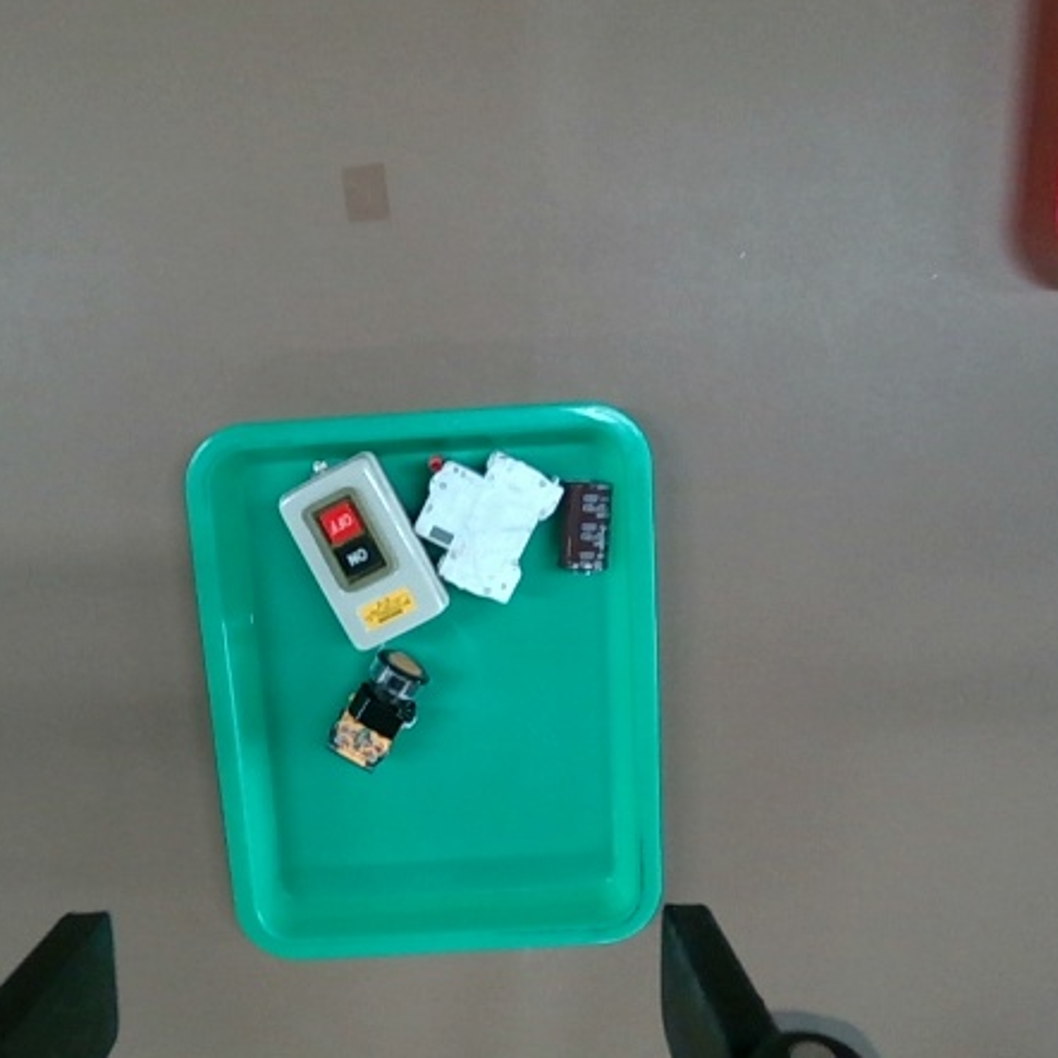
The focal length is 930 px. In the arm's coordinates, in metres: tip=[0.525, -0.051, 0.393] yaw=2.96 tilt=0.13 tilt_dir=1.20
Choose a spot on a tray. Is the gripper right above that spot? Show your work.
Tray: pixel (505, 829)
Spot straight below the gripper: (449, 550)
Error right in the image ≈ 0.031 m
Error up in the image ≈ -0.187 m
Image right, in the arm's axes = (cos(yaw), sin(yaw)) = (cos(2.96), sin(2.96)) = (-0.984, 0.181)
Image up, in the arm's axes = (-sin(yaw), cos(yaw)) = (-0.181, -0.984)
Move = error right × image right + error up × image up = 0.031 × (-0.984, 0.181) + (-0.187) × (-0.181, -0.984) = (0.003, 0.190) m
New position = tip + move = (0.525, -0.051) + (0.003, 0.190) = (0.528, 0.139) m
Length of the move = √(0.003² + 0.190²) = 0.190 m
Lined up (within 0.02 m)? 0.190 ≥ 0.02, so no
